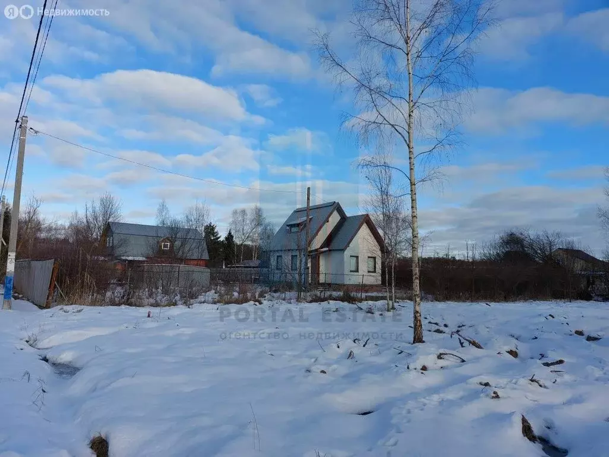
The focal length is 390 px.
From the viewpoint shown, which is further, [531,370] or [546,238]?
[546,238]

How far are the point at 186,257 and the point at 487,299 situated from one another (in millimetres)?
30398

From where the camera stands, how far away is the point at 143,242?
4205 cm

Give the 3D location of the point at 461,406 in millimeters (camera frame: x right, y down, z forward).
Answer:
(1672, 1903, 4164)

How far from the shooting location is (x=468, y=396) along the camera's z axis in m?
4.48

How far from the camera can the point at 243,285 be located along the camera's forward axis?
1812cm

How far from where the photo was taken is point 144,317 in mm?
10519

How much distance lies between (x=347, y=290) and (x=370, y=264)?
34.3ft

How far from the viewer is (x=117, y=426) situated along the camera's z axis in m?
3.77

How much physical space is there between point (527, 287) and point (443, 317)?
1347 cm

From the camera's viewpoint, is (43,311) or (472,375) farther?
(43,311)

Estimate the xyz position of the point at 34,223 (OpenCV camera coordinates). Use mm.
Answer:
(-26995, -460, 39012)

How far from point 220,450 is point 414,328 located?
4.64m

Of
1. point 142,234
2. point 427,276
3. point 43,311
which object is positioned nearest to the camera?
point 43,311

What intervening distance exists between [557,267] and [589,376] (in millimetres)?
19519

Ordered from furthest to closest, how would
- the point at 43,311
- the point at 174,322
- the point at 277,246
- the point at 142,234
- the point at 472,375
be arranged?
the point at 142,234, the point at 277,246, the point at 43,311, the point at 174,322, the point at 472,375

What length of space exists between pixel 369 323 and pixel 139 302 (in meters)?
8.38

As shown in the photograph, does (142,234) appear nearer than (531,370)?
No

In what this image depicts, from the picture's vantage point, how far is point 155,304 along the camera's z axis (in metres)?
13.8

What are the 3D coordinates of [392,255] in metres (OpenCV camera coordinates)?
(3.41, 1.07, 15.09)

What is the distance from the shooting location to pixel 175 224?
44458mm

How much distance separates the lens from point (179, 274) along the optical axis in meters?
17.6

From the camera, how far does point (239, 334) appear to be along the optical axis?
8357 mm
